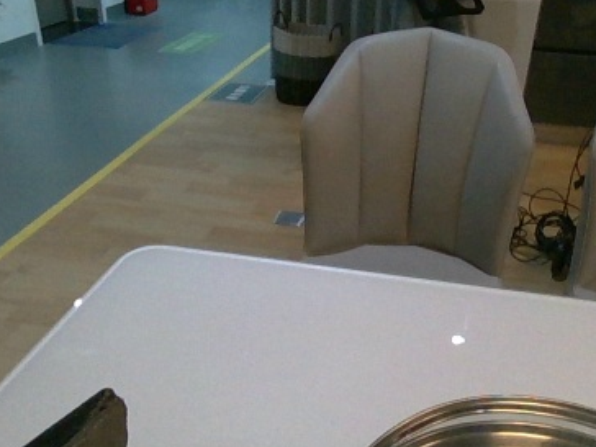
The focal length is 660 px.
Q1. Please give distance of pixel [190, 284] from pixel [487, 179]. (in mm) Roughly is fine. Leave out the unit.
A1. 751

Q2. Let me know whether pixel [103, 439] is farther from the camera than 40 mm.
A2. Yes

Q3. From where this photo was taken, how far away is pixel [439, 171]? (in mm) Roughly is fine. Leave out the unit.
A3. 1413

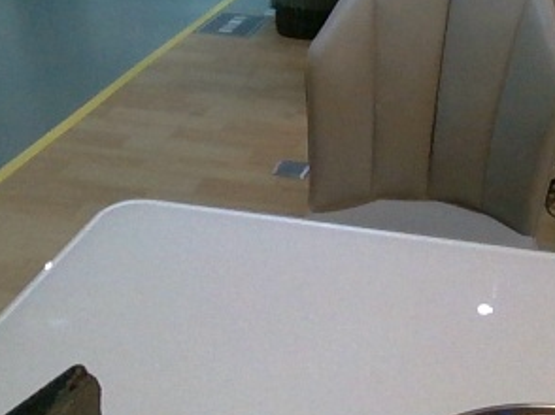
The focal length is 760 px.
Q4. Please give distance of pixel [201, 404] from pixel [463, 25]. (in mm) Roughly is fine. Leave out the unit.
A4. 956

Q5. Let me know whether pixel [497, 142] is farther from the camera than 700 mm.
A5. Yes

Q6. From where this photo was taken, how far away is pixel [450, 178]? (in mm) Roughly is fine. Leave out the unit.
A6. 1466

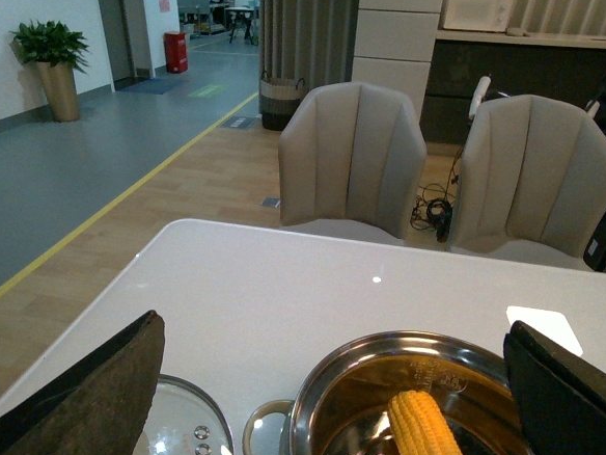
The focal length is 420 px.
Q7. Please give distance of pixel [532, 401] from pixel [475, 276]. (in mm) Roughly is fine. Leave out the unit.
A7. 691

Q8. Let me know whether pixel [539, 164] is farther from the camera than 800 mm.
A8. Yes

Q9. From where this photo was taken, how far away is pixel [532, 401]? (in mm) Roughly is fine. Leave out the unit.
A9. 89

